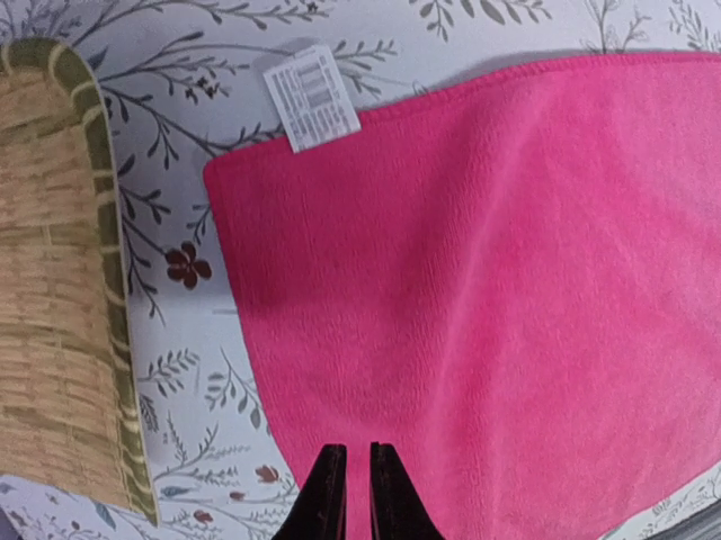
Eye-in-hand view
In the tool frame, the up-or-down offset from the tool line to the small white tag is 8.5 cm up.
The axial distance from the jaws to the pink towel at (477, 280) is 6.5 cm.
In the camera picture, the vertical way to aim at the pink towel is up.
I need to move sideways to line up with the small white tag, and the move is 1.7 cm left.
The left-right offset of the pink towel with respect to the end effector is 4.6 cm right.
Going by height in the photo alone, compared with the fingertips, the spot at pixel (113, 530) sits lower.
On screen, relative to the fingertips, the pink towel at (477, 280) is higher.
